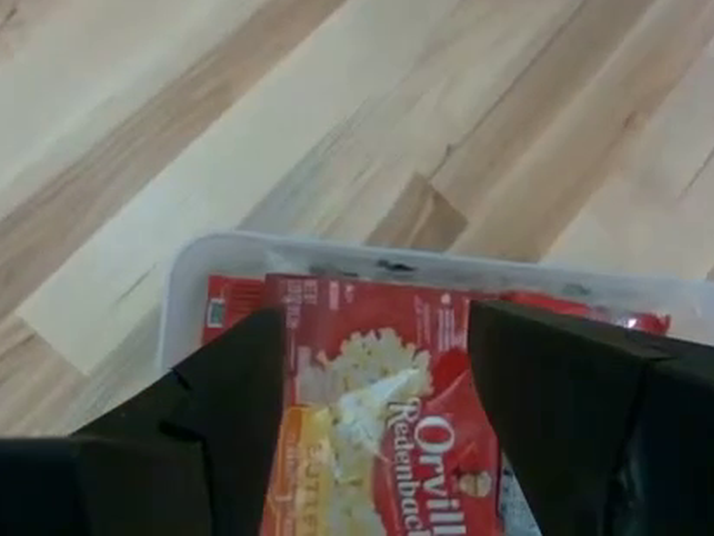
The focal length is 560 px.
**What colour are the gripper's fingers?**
Black

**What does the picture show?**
A black gripper is over a clear plastic bin holding red popcorn packages, on a light wooden surface.

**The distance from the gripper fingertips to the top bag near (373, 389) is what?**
Around 0.129 meters.

